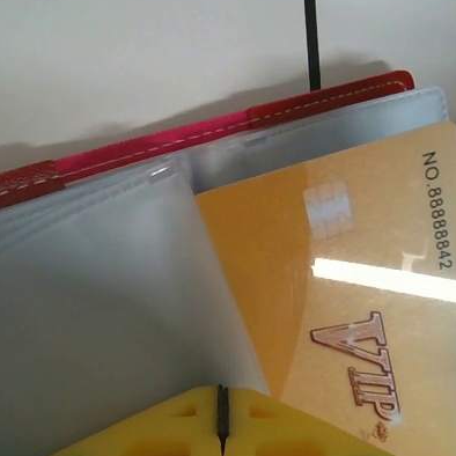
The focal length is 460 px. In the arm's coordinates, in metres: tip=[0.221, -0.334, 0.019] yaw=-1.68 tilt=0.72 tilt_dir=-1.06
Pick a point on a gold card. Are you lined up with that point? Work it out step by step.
Gold card: pixel (346, 311)
Spot straight below the gripper: (195, 395)
Offset right in the image ≈ 0.023 m
Offset up in the image ≈ 0.020 m
Image right, in the arm's axes = (cos(yaw), sin(yaw)) = (cos(-1.68), sin(-1.68)) = (-0.109, -0.994)
Image up, in the arm's axes = (-sin(yaw), cos(yaw)) = (0.994, -0.109)
Move = offset right × image right + offset up × image up = 0.023 × (-0.109, -0.994) + 0.020 × (0.994, -0.109) = (0.017, -0.025) m
Goal = tip + move = (0.221, -0.334) + (0.017, -0.025) = (0.238, -0.359) m
Distance to move = √(0.017² + (-0.025)²) = 0.030 m
Lined up (within 0.02 m)? 0.030 ≥ 0.02, so no
